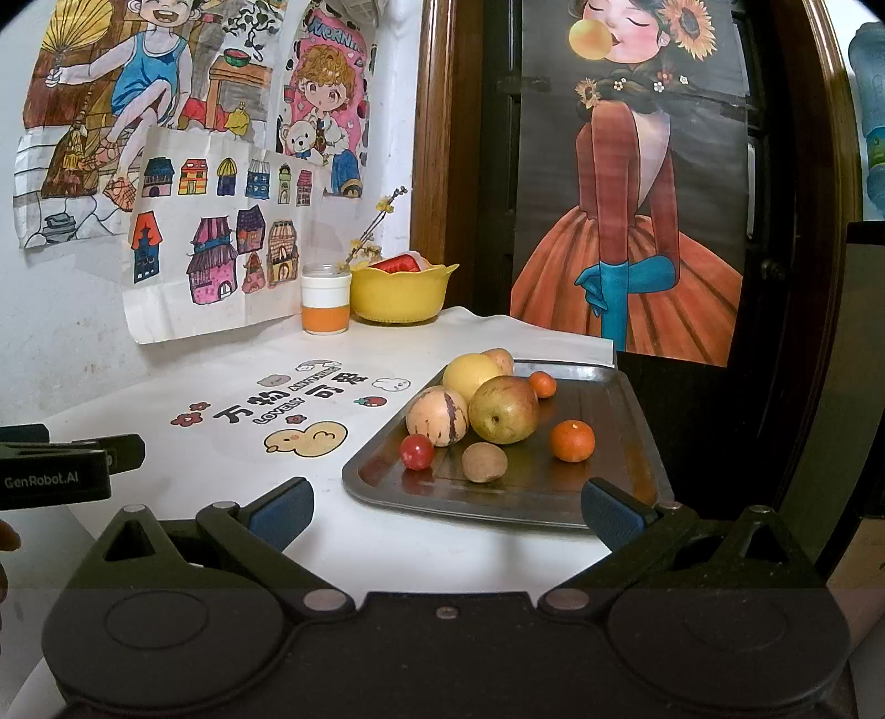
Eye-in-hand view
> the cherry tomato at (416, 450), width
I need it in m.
0.023 m
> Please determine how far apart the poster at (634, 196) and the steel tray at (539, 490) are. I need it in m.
0.872 m
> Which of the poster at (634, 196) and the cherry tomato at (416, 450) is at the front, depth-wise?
the cherry tomato
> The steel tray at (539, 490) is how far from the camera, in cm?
25.2 cm
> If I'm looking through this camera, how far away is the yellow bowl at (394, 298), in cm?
66.5 cm
